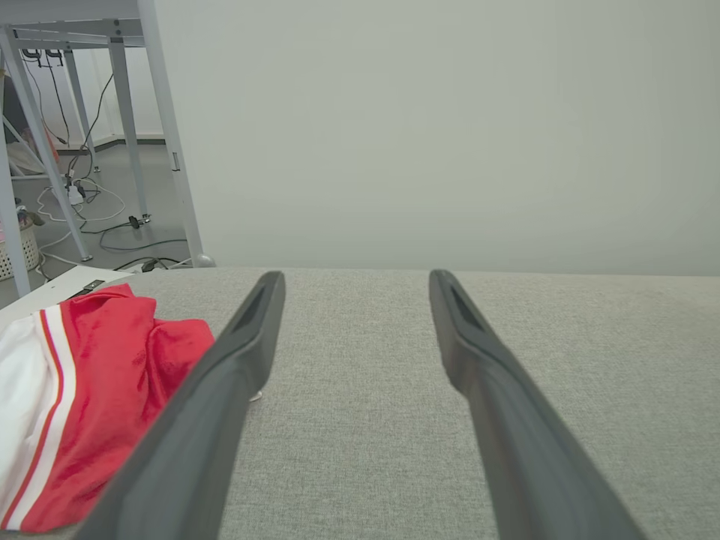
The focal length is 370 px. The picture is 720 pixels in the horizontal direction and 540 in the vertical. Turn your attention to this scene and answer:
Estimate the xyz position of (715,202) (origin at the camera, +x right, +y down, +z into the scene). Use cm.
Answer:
(61.4, -11.7, 63.3)

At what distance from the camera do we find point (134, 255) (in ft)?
4.24

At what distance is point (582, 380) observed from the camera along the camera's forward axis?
312 mm

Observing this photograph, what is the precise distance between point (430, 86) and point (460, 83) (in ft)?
0.14

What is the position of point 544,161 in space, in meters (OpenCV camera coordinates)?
(0.307, -0.181, 0.615)

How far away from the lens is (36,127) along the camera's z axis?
1030 mm

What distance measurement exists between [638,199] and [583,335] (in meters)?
0.42

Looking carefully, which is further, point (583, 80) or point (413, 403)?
point (583, 80)

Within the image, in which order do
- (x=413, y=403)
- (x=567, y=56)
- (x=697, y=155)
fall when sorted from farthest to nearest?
1. (x=697, y=155)
2. (x=567, y=56)
3. (x=413, y=403)

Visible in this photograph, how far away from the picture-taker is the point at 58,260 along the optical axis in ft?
4.01

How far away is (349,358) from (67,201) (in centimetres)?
131.0

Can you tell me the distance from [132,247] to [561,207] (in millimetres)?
1417

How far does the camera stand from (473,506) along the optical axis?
0.23 meters

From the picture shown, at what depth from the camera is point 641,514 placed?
223 millimetres

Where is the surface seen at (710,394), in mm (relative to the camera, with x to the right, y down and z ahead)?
(286, 102, 303)

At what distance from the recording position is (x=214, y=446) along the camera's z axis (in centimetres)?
6.3

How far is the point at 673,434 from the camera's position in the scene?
0.27 metres

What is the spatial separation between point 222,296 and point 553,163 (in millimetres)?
561

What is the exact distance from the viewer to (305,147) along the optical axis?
627mm

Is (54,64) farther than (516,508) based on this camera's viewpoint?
Yes

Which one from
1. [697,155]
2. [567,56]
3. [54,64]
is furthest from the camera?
[54,64]

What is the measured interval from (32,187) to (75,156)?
1.475 feet

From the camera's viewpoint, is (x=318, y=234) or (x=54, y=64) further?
(x=54, y=64)
